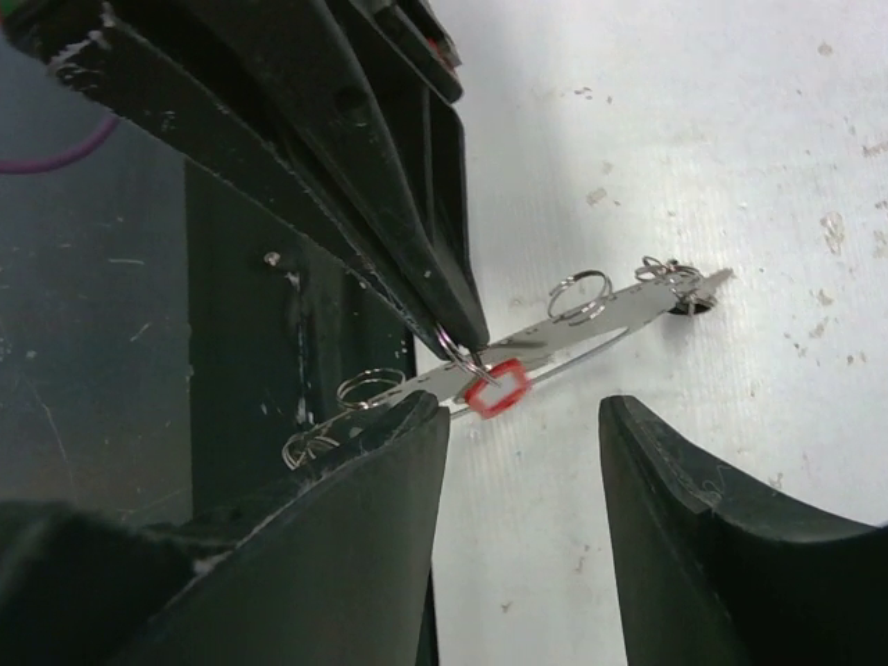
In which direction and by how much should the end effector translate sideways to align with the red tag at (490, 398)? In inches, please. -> left by 0.5 inches
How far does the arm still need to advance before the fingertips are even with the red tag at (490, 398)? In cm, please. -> 3.6 centimetres
